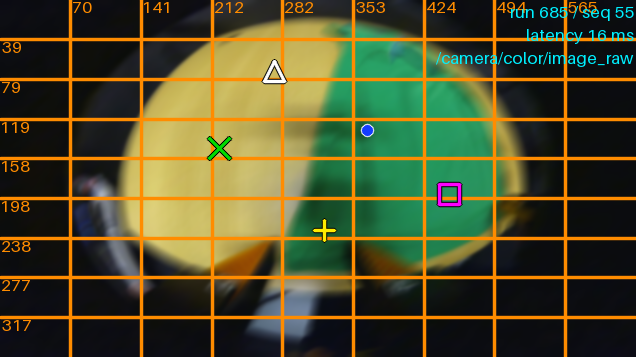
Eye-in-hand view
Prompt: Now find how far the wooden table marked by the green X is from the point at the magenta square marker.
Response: 268 millimetres.

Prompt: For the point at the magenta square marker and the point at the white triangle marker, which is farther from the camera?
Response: The point at the white triangle marker.

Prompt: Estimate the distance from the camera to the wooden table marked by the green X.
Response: 143 millimetres.

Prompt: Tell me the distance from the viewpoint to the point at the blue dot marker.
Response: 151 millimetres.

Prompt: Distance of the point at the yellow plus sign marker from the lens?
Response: 134 millimetres.

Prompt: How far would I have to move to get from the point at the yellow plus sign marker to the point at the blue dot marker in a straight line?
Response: 121 millimetres.

